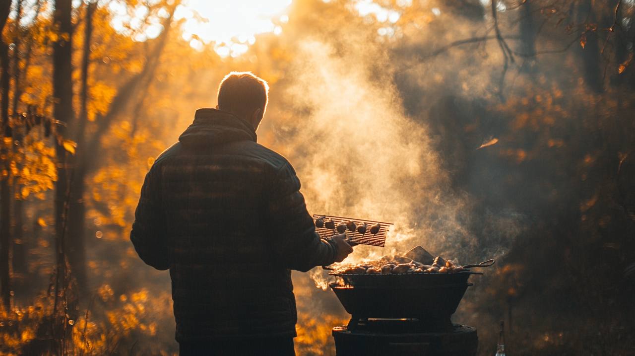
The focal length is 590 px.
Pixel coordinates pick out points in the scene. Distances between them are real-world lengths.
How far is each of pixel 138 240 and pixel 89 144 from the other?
1389 cm

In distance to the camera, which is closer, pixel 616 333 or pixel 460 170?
pixel 616 333

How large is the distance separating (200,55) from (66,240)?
646 centimetres

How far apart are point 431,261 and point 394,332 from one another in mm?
856

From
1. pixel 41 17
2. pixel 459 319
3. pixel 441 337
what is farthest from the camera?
pixel 41 17

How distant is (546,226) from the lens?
8883 mm

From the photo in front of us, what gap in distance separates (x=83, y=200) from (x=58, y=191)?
1.30 meters

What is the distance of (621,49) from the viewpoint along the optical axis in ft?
30.5

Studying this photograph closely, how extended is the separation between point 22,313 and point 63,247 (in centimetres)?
402

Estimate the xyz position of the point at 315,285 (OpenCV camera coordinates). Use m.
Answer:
(-0.03, 2.04, 11.26)

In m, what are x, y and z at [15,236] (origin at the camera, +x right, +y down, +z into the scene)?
(-7.07, 1.37, 13.91)

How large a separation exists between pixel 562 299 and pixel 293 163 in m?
5.69

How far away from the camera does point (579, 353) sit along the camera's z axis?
6.43 m

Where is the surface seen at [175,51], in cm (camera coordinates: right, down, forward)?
(-394, -351, 1655)

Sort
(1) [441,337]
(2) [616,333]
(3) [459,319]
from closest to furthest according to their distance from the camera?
(1) [441,337] < (2) [616,333] < (3) [459,319]

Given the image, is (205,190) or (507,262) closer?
(205,190)

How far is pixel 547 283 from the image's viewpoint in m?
8.70

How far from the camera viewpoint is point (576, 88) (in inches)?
376

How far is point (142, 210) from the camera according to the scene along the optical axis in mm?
3104

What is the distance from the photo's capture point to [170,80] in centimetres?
1831

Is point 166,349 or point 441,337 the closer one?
point 441,337

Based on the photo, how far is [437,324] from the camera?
4.32m

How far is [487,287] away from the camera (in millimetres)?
8875
